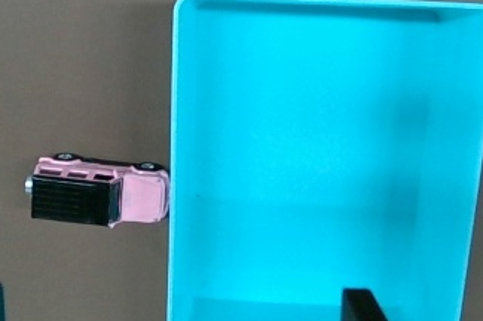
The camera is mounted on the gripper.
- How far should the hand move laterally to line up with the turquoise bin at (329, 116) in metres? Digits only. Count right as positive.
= 0.119
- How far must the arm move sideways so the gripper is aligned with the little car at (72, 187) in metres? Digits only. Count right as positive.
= -0.113
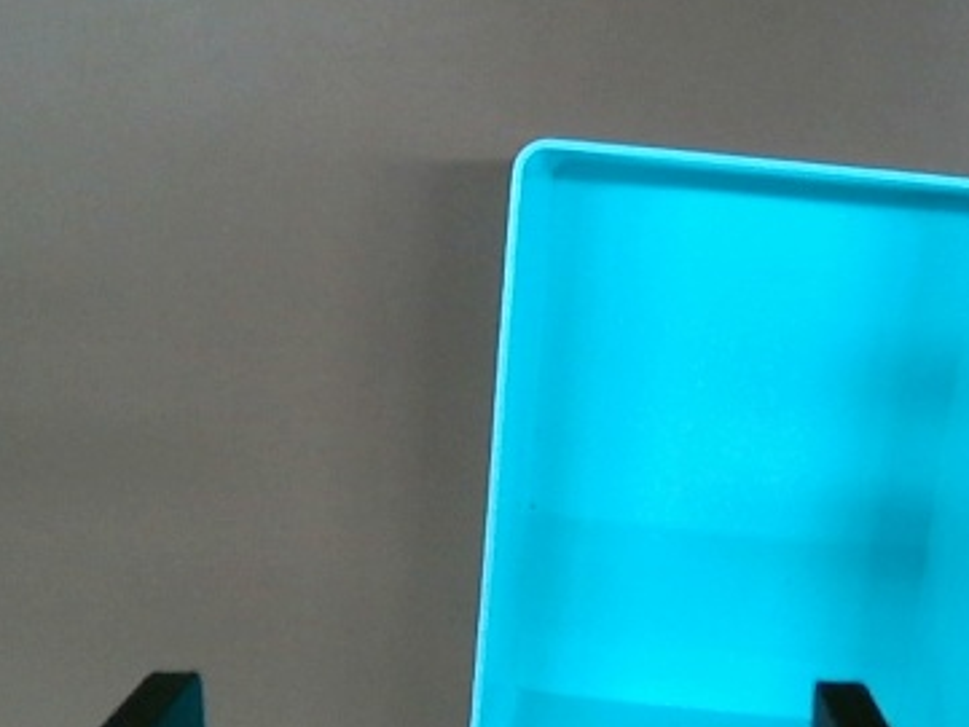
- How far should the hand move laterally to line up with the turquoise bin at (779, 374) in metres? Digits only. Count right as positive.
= 0.115
